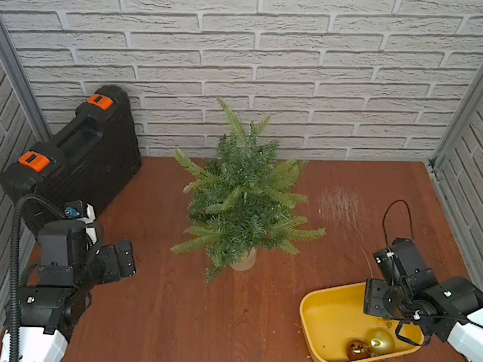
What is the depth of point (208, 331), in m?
0.896
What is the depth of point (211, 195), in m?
0.749
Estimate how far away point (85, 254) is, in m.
0.597
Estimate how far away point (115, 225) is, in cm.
108.4
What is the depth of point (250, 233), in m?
0.770
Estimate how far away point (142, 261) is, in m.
1.007
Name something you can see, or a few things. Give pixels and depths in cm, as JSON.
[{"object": "black plastic tool case", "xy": [88, 158], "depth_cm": 93.5}, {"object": "small green christmas tree", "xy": [237, 204], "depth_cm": 82.8}, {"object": "beige tree pot", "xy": [249, 260], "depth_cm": 97.0}]
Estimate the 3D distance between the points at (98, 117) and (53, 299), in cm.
53.9
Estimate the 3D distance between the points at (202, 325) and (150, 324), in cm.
11.8
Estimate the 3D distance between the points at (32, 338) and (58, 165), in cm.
46.4
